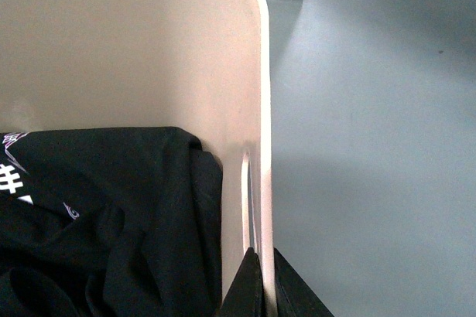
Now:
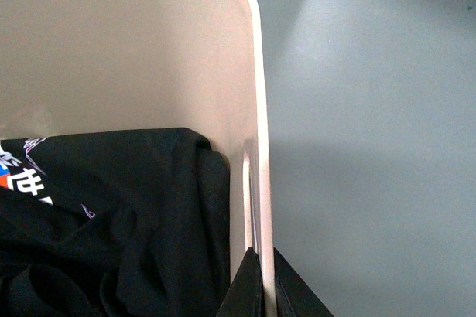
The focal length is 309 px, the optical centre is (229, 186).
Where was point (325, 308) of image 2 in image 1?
on the gripper
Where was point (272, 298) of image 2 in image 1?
on the gripper
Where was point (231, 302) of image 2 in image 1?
on the gripper
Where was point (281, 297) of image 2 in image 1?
on the gripper
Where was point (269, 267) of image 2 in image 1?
on the gripper
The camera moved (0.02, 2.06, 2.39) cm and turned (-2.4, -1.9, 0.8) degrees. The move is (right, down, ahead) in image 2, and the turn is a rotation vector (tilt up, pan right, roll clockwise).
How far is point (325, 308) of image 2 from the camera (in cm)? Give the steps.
Same point in image 1: it moves with the camera, so can't triangulate
Estimated depth ≈ 7.1 cm
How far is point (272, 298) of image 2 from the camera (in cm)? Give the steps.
Same point in image 1: it moves with the camera, so can't triangulate
Estimated depth ≈ 7.9 cm
